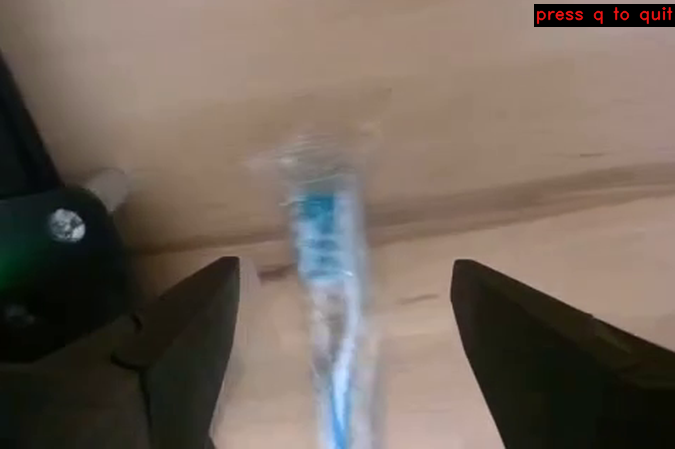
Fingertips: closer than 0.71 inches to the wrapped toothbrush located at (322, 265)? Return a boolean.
False
